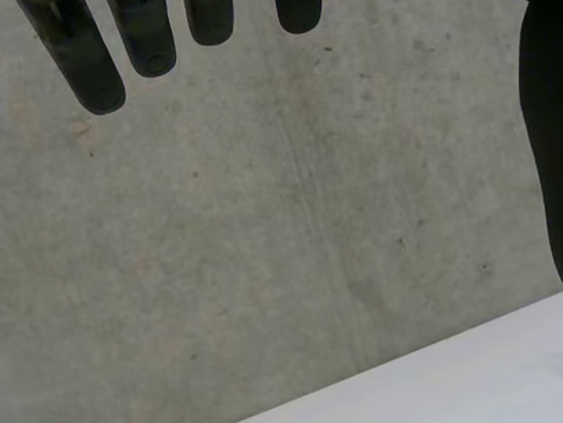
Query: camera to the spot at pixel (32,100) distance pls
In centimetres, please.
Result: 65.2 centimetres
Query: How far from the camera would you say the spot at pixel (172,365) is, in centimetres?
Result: 68.2 centimetres
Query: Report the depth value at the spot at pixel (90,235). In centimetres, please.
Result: 66.4 centimetres
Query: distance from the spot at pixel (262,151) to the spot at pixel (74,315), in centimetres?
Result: 30.4 centimetres
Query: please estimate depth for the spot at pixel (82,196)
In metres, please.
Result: 0.662 metres
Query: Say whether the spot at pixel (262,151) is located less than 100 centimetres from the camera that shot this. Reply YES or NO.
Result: YES
